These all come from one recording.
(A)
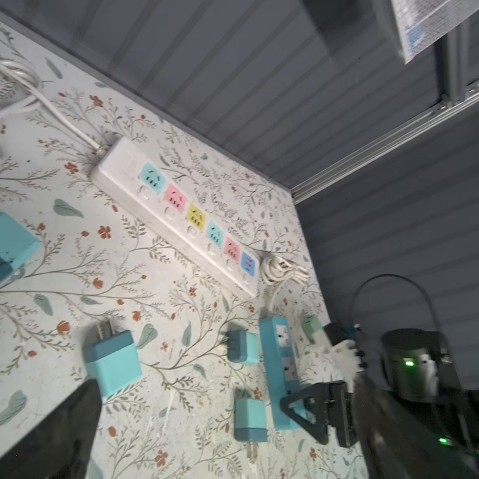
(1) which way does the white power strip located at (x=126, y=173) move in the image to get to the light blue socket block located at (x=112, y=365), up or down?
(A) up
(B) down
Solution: B
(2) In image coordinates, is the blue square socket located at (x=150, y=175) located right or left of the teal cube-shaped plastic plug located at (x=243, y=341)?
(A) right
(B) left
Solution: B
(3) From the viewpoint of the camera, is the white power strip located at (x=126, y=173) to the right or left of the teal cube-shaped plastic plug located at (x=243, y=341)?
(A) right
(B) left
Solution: B
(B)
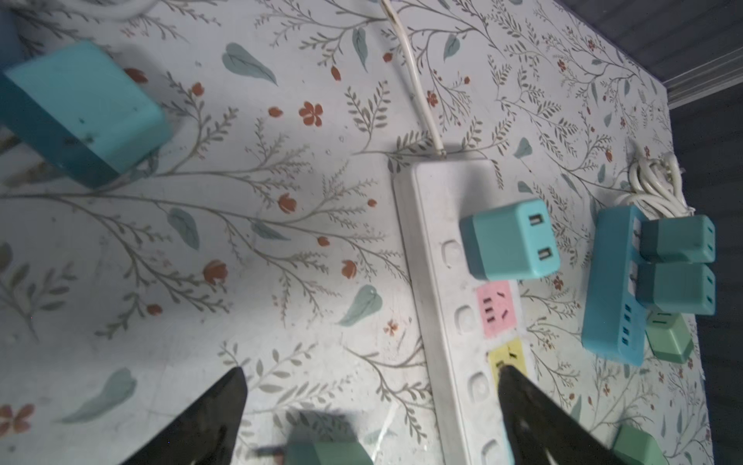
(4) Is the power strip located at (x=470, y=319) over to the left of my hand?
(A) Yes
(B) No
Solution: B
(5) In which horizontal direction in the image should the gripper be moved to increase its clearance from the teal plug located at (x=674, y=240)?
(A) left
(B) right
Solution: A
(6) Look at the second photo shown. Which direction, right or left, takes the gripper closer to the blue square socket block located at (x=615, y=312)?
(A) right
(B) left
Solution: A
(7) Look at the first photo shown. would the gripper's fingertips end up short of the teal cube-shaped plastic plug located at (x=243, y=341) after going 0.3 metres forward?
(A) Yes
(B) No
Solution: B
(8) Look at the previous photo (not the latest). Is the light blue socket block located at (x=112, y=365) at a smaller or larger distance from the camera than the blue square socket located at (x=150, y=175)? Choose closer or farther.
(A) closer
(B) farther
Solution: A
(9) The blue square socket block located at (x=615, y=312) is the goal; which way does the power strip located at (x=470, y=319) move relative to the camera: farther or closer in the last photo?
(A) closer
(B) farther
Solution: B
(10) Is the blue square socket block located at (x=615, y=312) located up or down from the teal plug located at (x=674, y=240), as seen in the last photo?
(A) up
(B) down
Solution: B
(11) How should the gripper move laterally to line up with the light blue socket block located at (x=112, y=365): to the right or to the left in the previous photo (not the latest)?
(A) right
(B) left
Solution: B
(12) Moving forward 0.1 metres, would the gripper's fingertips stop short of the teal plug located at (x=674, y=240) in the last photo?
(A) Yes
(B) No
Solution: A
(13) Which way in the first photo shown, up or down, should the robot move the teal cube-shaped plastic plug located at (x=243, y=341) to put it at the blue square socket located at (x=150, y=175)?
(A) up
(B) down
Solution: A
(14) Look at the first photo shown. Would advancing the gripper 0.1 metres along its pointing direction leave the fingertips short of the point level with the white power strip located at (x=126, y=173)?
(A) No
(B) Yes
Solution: B
